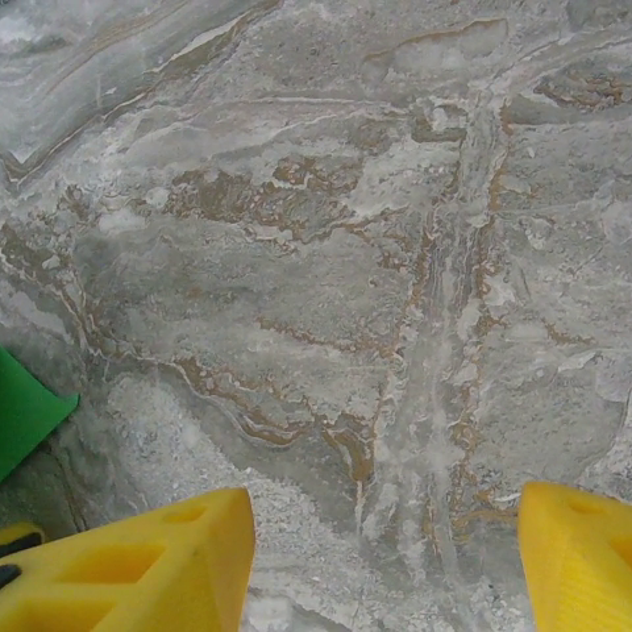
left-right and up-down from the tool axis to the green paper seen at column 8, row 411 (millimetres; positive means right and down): (-232, 116)
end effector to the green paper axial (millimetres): 193
